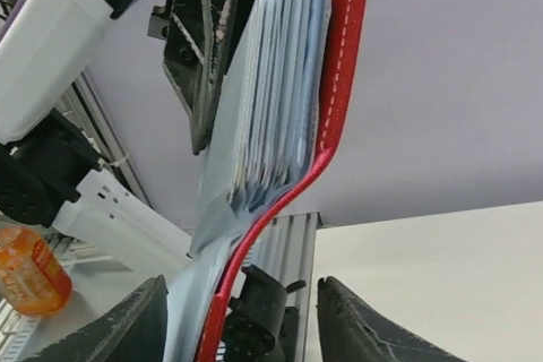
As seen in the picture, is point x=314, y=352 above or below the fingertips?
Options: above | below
below
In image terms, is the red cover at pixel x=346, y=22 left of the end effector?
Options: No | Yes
No
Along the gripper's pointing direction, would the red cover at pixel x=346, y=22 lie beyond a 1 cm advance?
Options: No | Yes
Yes
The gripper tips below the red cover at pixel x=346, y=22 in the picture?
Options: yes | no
yes
